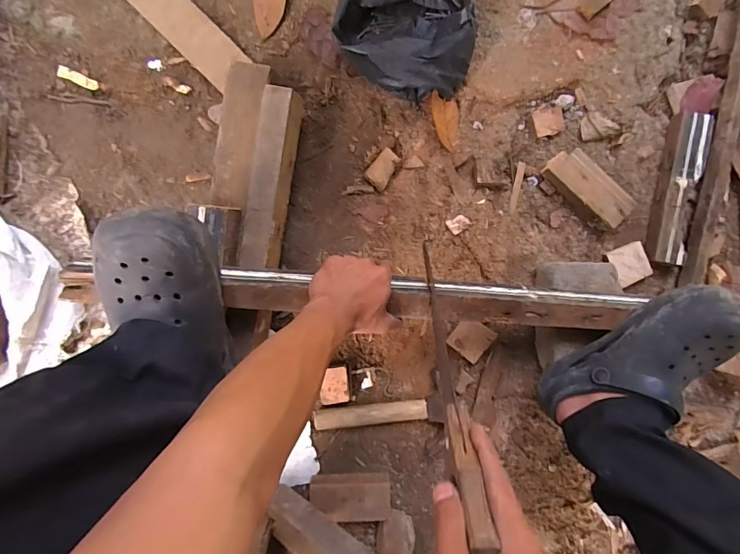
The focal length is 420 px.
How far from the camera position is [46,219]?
60.8cm

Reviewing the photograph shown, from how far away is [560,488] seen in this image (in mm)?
687

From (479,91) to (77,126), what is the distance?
59.1 cm

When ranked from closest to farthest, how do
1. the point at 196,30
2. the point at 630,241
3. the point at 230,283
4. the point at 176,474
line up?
the point at 176,474 → the point at 230,283 → the point at 196,30 → the point at 630,241

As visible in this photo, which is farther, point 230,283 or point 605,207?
point 605,207

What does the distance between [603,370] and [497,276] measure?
0.207m

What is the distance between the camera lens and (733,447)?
0.698 metres

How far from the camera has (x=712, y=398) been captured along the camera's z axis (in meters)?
0.689

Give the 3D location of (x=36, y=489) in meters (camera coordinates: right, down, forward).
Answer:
(-0.178, 0.114, 0.236)

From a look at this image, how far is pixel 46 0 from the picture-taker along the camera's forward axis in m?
0.591

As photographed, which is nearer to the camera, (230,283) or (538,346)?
(230,283)

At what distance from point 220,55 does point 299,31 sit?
0.397ft

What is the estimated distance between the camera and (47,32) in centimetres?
59.3

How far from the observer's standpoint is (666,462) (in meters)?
0.429

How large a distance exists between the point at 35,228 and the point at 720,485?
0.881 meters

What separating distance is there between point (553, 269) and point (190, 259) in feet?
1.579

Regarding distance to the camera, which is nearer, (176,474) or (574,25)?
(176,474)

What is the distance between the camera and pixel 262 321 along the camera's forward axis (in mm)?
602

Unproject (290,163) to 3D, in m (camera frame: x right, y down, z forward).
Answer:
(-0.109, -0.159, 0.584)

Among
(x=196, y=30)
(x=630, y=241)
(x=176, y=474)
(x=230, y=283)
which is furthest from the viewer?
(x=630, y=241)

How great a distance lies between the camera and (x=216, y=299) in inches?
18.06

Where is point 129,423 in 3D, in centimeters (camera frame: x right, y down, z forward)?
(-17.3, 10.6, 31.4)

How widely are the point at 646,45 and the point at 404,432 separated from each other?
0.736 m
